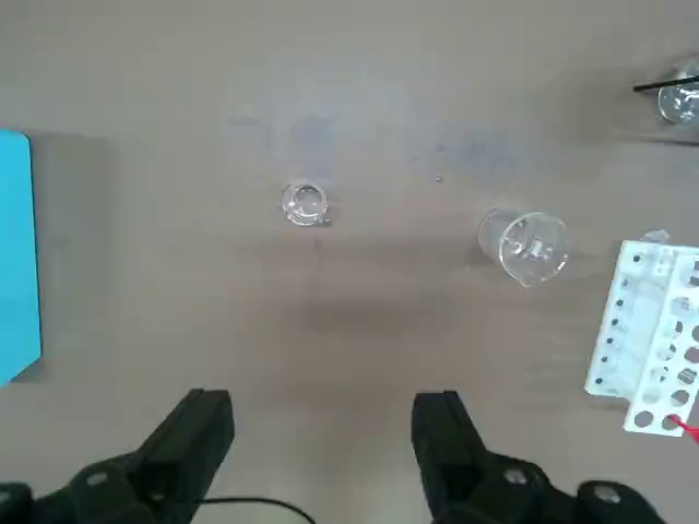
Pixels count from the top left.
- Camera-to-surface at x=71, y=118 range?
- 0.513 meters
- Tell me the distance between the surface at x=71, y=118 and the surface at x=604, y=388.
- 0.784 meters
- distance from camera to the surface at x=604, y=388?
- 0.586 meters
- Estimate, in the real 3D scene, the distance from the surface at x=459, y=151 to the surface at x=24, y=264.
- 0.562 meters
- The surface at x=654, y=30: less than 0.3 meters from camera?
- No
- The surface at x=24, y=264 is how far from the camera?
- 0.525 meters
